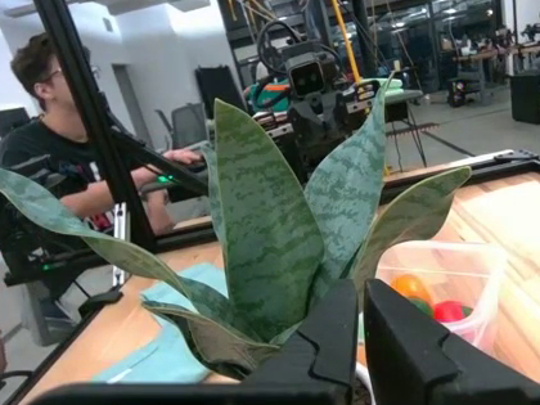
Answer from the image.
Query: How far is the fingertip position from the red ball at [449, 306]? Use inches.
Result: The red ball at [449, 306] is 10.2 in away.
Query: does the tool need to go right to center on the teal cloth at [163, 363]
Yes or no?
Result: no
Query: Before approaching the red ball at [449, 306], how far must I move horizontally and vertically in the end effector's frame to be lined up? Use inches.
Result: It's 3.6 in right and 5.1 in down in the gripper's frame.
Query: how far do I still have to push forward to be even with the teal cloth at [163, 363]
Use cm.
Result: Still 25.5 cm.
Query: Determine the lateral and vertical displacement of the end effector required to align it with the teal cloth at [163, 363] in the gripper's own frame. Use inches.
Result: It's 6.9 in left and 9.0 in down.
